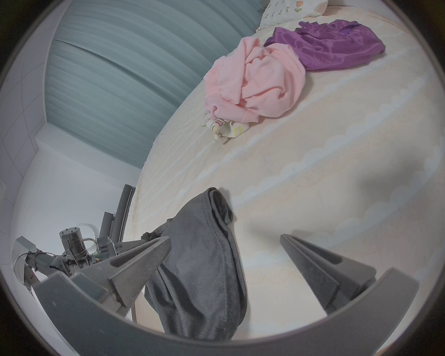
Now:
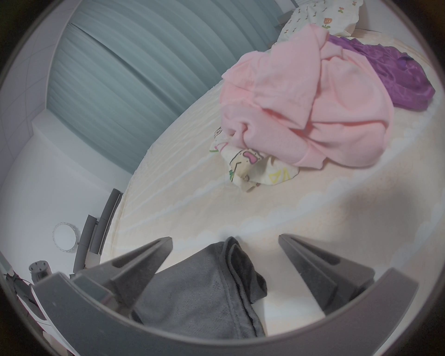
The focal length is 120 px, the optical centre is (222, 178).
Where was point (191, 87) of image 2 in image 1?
[186, 79]
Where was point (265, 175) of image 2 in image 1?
[231, 131]
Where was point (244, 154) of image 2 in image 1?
[216, 122]
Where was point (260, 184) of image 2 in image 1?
[230, 138]
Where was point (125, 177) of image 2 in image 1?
[135, 172]
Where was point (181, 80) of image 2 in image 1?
[175, 74]
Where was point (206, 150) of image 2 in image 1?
[202, 129]
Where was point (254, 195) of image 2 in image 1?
[226, 145]
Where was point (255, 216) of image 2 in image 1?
[227, 154]
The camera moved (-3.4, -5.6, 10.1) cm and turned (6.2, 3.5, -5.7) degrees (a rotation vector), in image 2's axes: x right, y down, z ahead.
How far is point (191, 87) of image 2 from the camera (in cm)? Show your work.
Match in image 1: (186, 79)
Lens distortion: too large to triangulate
Depth ≈ 110.5 cm
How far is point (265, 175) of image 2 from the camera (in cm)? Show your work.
Match in image 1: (231, 131)
Lens distortion: small
Corrected for the turn = (231, 131) rotated by (-6.2, -3.5, 5.7) degrees = (227, 146)
Disparity in x = 227 − 265 = -38 px
Pixels from centre = 227 − 222 = 5 px
Depth = (focal length × move right − pixels from centre × move ahead) ÷ disparity = (120 × (-3.4) − 5 × 10.1) ÷ (-38) = (-408 − 50.5) ÷ (-38) = -458.5 ÷ (-38) = 12.1 cm
